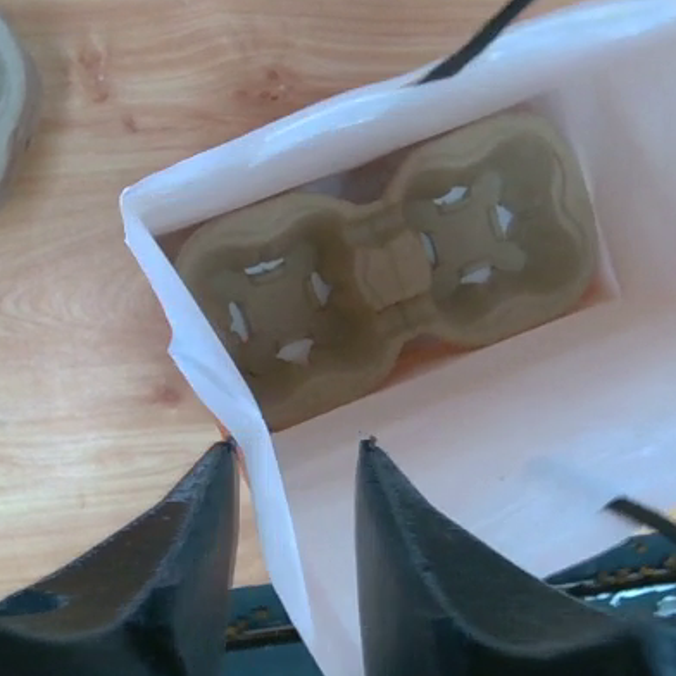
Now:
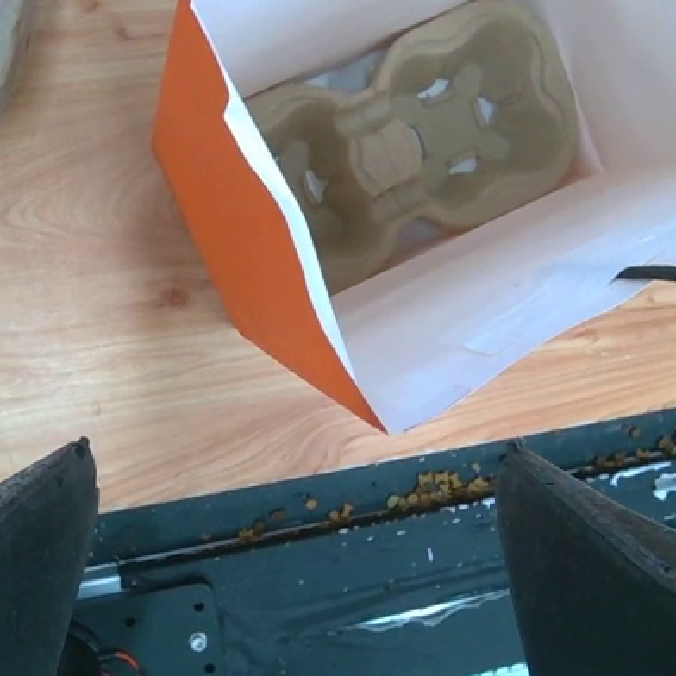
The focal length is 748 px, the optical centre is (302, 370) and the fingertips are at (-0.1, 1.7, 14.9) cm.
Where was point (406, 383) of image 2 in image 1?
[340, 626]
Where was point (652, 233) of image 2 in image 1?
[654, 442]
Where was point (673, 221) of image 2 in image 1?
out of view
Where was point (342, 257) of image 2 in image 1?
[340, 371]
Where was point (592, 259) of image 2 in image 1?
[585, 467]
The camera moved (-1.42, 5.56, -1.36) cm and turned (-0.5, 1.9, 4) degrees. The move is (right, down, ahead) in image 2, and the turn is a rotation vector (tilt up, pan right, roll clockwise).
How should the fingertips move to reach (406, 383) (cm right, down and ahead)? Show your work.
Match in image 1: (340, 626)
Lens distortion: small
Without the rotation = (340, 626) rotated by (0.5, -1.9, -4) degrees = (333, 616)
Parallax in y = 616 - 383 = 233 px
Pixels from centre = 616 - 370 = 246 px
Depth = (focal length * move down - pixels from centre * move ahead) / parallax = (748 * 5.56 - 246 * (-1.36)) / 233 = (4158.88 - (-334.56)) / 233 = 4493.44 / 233 = 19.3 cm
Right of the camera = (x - centre x) * depth / focal length = (406 - 302) * 19.3 / 748 = 2.7 cm
Down from the camera = (y - centre y) * depth / focal length = (383 - 370) * 19.3 / 748 = 0.3 cm
From the fingertips = (right, down, depth) - fingertips = (2.7, 0.3, 19.3) - (-0.1, 1.7, 14.9) = (2.8, -1.4, 4.4) cm
If I closed now, would that point be between the fingertips? no
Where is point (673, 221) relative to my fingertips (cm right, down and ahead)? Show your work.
Match in image 1: out of view, so can't triangulate
Depth by eye ~ 21.2 cm
Right of the camera = (x - centre x) * depth / focal length = (673 - 302) * 21.2 / 748 = 10.5 cm
Down from the camera = (y - centre y) * depth / focal length = (221 - 370) * 21.2 / 748 = -4.2 cm
From the fingertips = (right, down, depth) - fingertips = (10.5, -4.2, 21.2) - (-0.1, 1.7, 14.9) = (10.6, -5.9, 6.3) cm
If I closed now, would that point be between the fingertips? no
